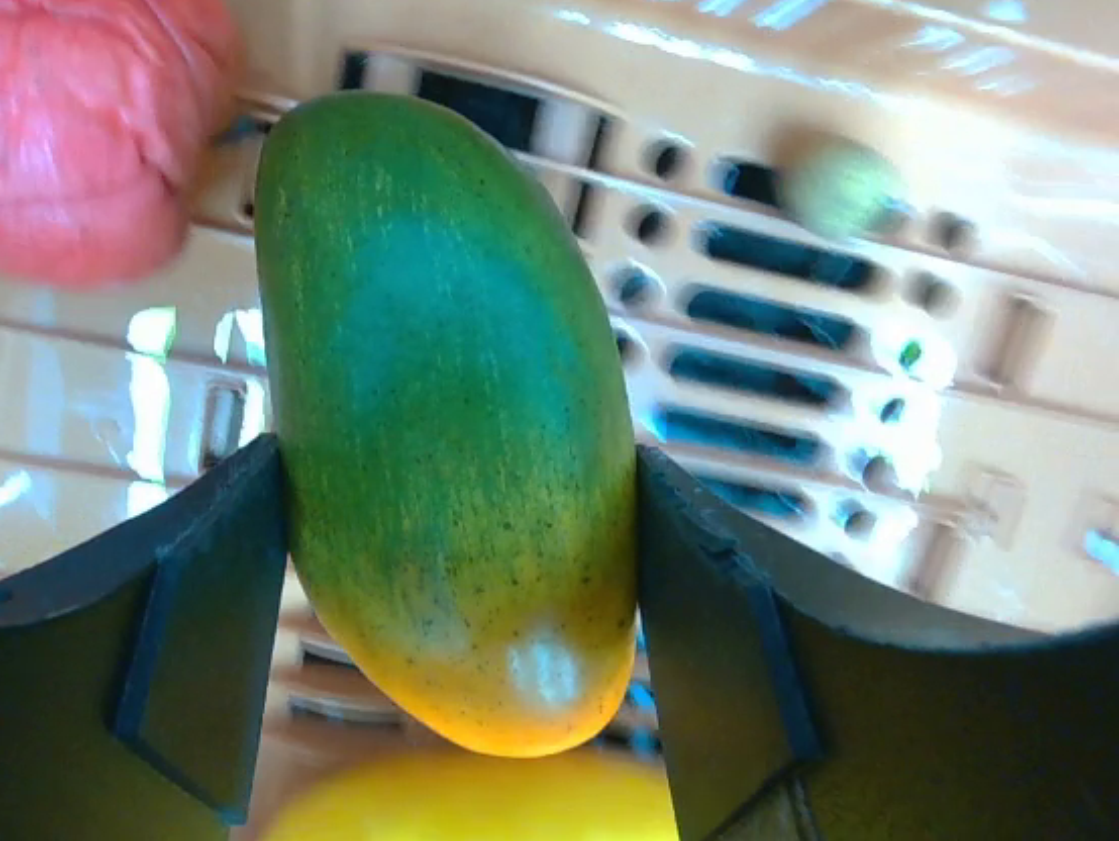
Give me the width of the green-orange mango @ [443, 421], please. Tell me briefly. Answer: I'd say 0.056 m.
Which is further into the scene, the green-orange mango @ [443, 421] or the yellow lemon @ [473, 807]? Tell me briefly. Answer: The yellow lemon, I'd say.
Longest side of the green-orange mango @ [443, 421] — how long? Tell me briefly. Answer: I'd put the green-orange mango @ [443, 421] at 0.109 m.
